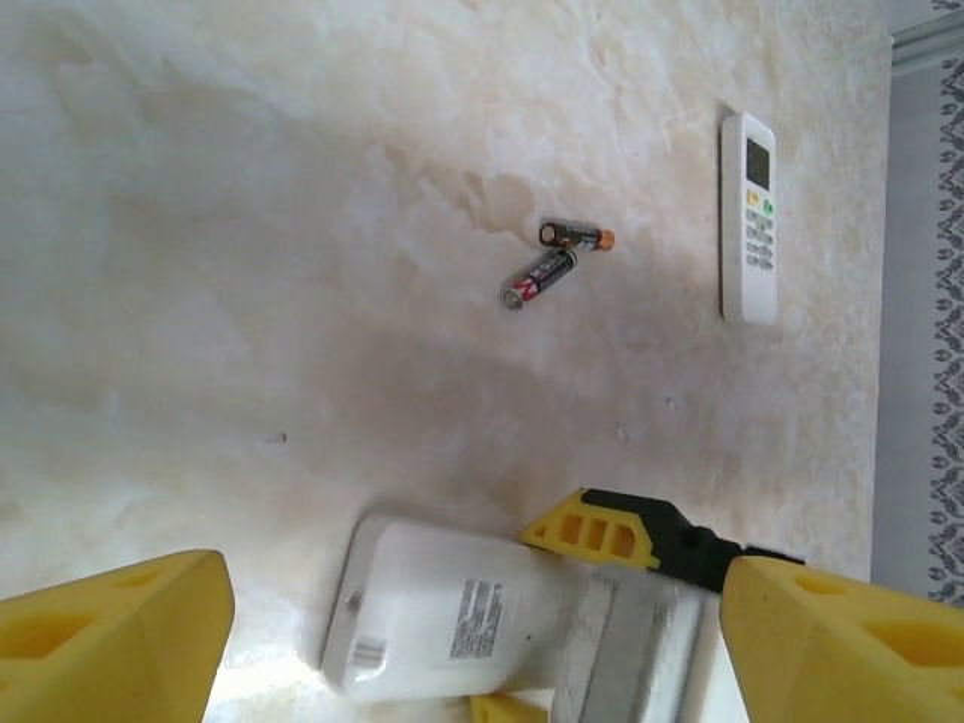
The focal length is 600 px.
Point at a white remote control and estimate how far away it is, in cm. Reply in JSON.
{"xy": [747, 264], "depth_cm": 36.3}
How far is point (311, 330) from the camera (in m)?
0.181
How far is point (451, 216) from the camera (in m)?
0.220
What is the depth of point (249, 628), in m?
0.167
